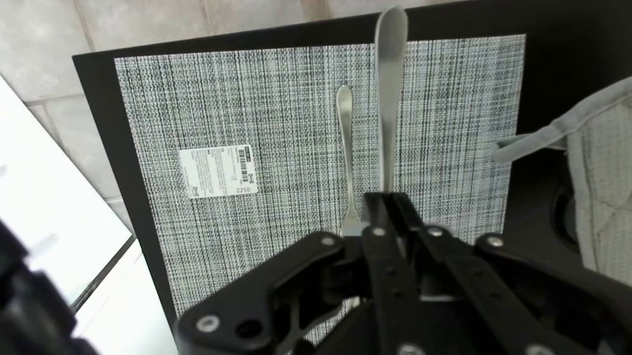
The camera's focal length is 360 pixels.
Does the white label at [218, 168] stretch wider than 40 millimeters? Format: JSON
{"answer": true}

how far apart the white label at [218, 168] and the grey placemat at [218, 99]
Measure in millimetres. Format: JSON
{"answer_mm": 59}

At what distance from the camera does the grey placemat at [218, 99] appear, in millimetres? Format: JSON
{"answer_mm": 294}

